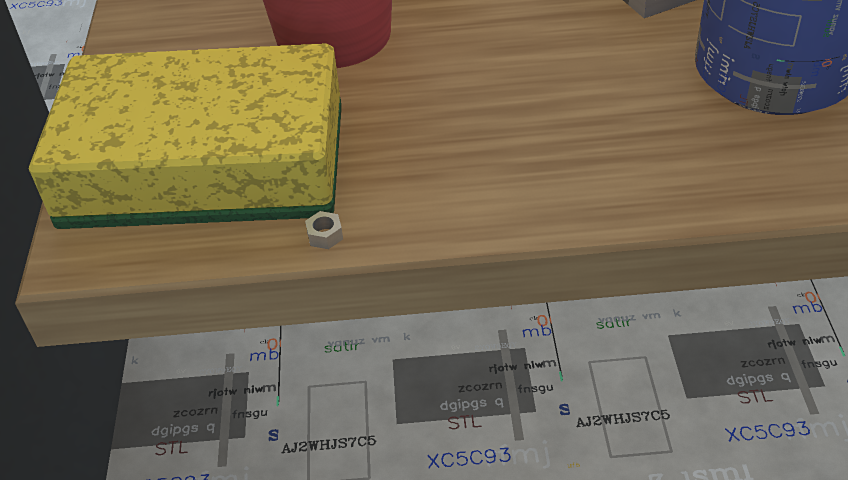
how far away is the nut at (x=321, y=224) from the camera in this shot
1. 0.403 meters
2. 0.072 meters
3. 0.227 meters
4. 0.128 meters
1.
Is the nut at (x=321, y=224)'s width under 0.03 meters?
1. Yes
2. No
1.
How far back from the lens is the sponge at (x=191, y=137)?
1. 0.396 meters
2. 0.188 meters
1.
